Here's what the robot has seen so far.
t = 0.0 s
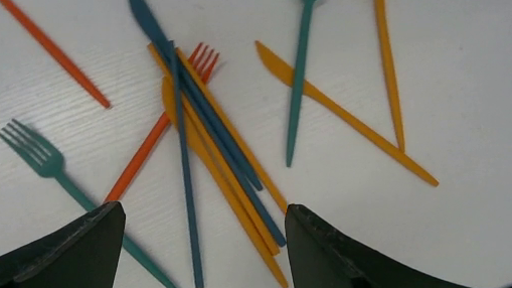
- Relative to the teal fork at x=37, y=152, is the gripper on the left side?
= No.
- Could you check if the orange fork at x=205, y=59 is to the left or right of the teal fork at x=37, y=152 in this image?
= right
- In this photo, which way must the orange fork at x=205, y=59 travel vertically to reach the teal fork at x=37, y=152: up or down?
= down
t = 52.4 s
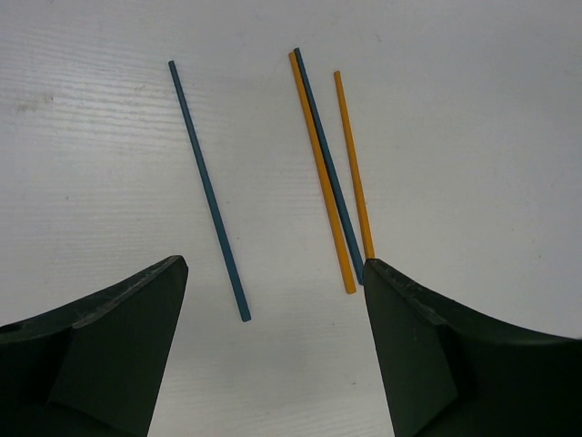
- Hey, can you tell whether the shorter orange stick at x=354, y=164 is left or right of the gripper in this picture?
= right
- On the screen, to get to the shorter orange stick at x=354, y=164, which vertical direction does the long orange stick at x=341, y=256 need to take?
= up
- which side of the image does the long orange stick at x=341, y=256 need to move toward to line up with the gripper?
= left
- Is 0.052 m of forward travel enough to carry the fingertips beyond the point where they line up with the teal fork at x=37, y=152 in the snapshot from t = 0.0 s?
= No.
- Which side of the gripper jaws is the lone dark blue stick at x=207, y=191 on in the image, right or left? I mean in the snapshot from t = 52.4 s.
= left
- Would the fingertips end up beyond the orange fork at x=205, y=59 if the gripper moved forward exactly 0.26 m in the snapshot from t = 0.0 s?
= Yes.
